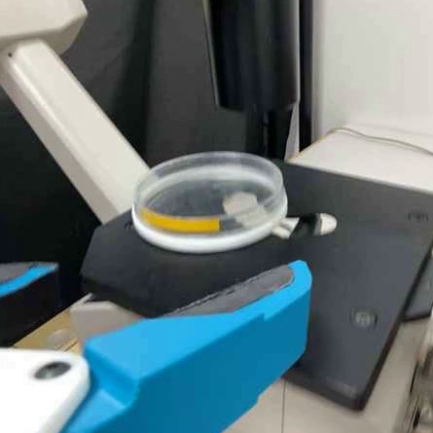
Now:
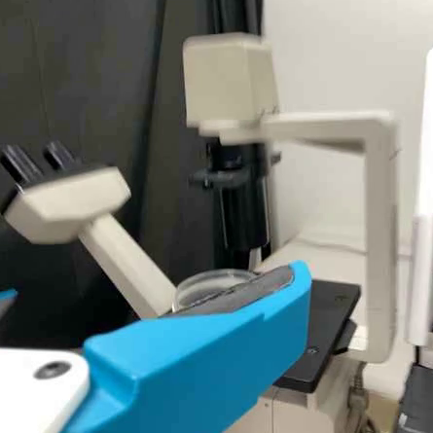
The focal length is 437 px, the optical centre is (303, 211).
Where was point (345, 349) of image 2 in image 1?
[426, 315]
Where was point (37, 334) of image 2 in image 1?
[20, 215]
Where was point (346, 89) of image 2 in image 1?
out of view
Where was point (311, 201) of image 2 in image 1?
[367, 83]
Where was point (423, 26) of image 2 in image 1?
out of view
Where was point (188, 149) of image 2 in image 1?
out of view
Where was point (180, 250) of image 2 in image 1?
[202, 132]
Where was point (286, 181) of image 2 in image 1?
[338, 54]
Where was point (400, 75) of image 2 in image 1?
out of view
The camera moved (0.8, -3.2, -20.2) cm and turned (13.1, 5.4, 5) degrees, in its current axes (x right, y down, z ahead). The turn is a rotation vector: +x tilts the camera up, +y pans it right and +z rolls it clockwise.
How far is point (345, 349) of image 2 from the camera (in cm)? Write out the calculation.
Match in image 1: (426, 315)
Lens distortion: small
With the camera's turn undone = (426, 315) rotated by (-13.1, -5.4, -5) degrees = (404, 414)
Shift in y = 414 - 349 = 65 px
Pixels from centre = 414 - 211 = 203 px
Depth = (focal length * move down - pixels from centre * move ahead) / shift = (437 * (-3.2) - 203 * (-20.2)) / 65 = (-1398.4 - (-4100.6)) / 65 = 2702.2 / 65 = 41.6 cm
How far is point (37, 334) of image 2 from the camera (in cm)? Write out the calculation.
Match in image 1: (20, 215)
Lens distortion: small
With the camera's turn undone = (20, 215) rotated by (-13.1, -5.4, -5) degrees = (-49, 351)
Shift in x = -49 - 37 = -86 px
Pixels from centre = -49 - 303 = -352 px
Depth = (focal length * move right - pixels from centre * move ahead) / shift = (437 * 0.8 - (-352) * (-20.2)) / (-86) = (349.6 - 7110.4) / (-86) = -6760.8 / (-86) = 78.6 cm
